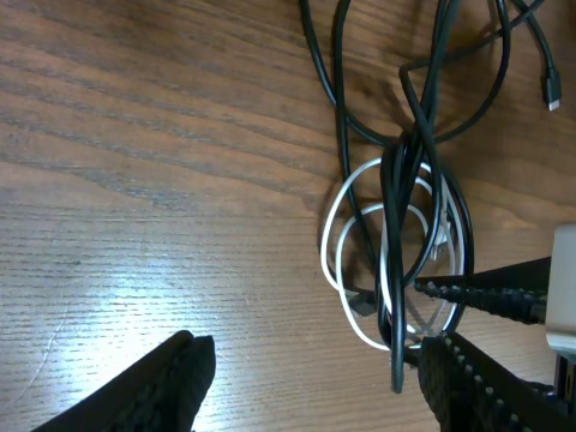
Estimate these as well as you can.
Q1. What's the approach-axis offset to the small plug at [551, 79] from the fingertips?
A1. 220mm

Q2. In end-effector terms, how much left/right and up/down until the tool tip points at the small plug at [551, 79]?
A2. right 166mm, then up 39mm

